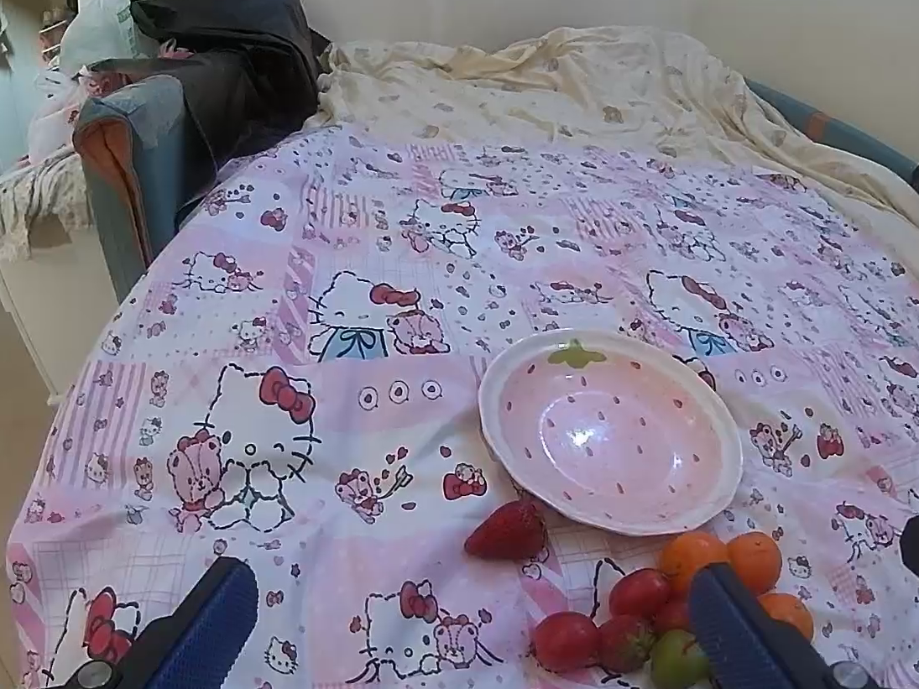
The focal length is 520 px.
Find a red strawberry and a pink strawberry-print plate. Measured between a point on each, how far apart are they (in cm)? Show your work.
Red strawberry: pixel (511, 531), depth ≈ 28.1 cm
Pink strawberry-print plate: pixel (609, 429), depth ≈ 38.5 cm
Offset across the image ≈ 9.9 cm
Depth offset = 38.5 − 28.1 = 10.4 cm
Straight-line distance = √(offset across the image² + depth offset²) = √(9.9² + 10.4²) = 14.4 cm
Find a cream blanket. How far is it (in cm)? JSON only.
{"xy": [609, 85], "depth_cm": 118.7}
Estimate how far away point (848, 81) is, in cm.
86.2
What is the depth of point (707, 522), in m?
0.320
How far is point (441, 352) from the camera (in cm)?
38.8
